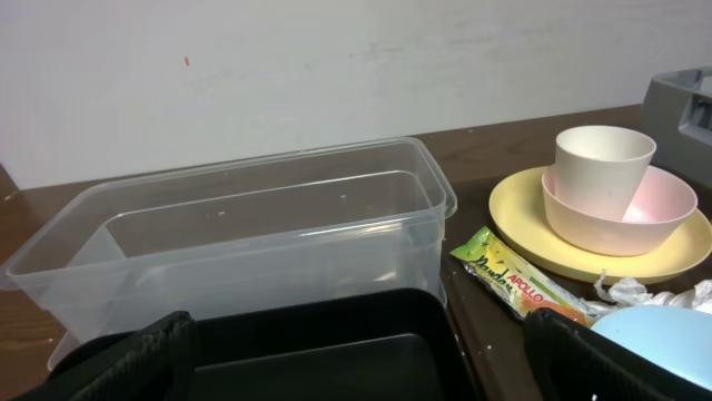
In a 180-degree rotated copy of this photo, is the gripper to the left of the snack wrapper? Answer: no
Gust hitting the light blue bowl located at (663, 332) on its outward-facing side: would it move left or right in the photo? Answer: left
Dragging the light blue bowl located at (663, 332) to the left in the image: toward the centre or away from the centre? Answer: toward the centre
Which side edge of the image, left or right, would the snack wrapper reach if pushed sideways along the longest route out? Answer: left
